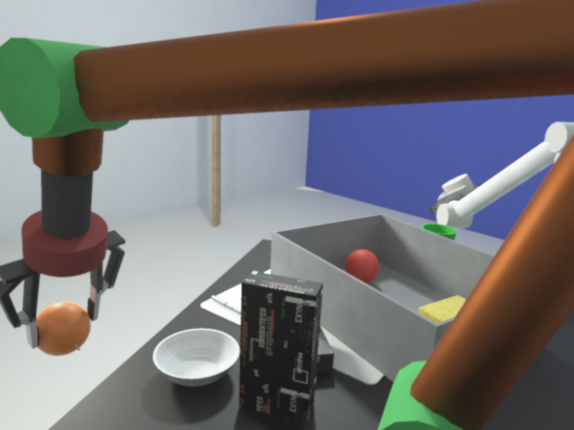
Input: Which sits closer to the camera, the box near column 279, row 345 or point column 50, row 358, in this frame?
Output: the box near column 279, row 345
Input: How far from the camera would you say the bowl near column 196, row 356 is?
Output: approximately 66.6 cm
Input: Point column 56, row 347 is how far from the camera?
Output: approximately 51.5 cm
